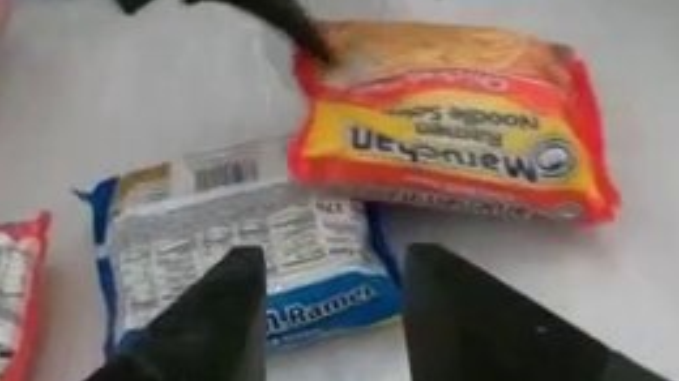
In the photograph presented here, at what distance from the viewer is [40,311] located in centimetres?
38.0

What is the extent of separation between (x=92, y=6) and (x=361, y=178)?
0.302 metres

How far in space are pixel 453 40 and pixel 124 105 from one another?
0.200 meters

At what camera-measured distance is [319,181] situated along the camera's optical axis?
35.1 centimetres

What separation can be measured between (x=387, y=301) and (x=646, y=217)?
0.120 metres

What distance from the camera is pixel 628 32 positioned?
1.502ft

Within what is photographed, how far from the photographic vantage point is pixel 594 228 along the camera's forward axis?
0.375 metres

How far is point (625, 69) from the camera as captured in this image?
43.9cm

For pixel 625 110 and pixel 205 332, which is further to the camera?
pixel 625 110

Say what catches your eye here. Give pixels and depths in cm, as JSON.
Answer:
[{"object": "blue-and-white packet", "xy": [173, 243], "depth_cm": 35.4}]

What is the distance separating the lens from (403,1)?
0.507 meters

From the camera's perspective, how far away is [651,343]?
335 mm

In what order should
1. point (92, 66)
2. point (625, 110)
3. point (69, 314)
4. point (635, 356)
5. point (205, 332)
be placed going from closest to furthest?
1. point (205, 332)
2. point (635, 356)
3. point (69, 314)
4. point (625, 110)
5. point (92, 66)

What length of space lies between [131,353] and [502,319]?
0.035 meters

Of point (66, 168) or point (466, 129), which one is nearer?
point (466, 129)

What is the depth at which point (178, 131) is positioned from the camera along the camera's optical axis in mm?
455

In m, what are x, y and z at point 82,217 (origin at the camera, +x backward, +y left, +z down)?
(-0.419, 0.131, 0.014)

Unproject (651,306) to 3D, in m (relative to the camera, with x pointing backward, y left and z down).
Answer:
(-0.346, -0.120, 0.044)
